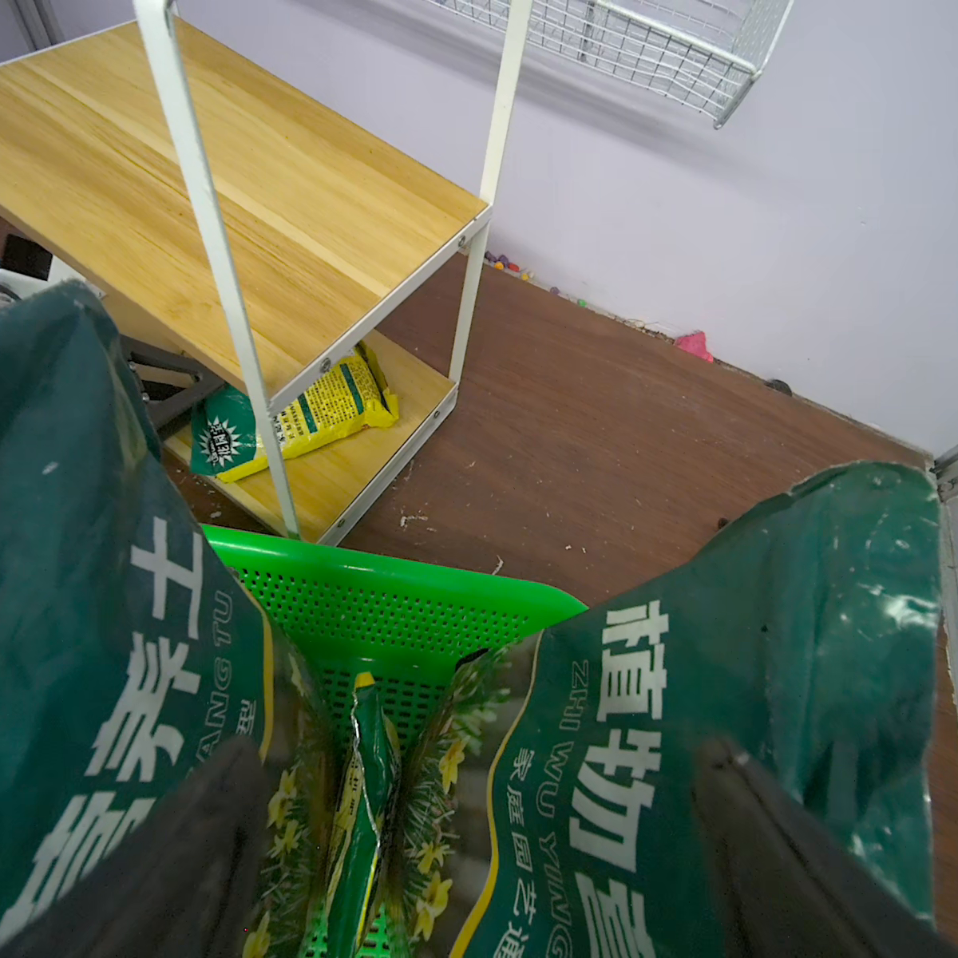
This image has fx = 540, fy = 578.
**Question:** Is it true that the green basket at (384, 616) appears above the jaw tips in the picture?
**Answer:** yes

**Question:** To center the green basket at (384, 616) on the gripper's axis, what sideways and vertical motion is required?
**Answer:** 6.2 cm to the left; 15.3 cm down

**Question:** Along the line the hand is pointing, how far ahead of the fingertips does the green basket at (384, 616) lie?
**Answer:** approx. 21.3 cm

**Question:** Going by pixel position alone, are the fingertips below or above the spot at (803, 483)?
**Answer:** below

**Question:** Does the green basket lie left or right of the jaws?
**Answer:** left

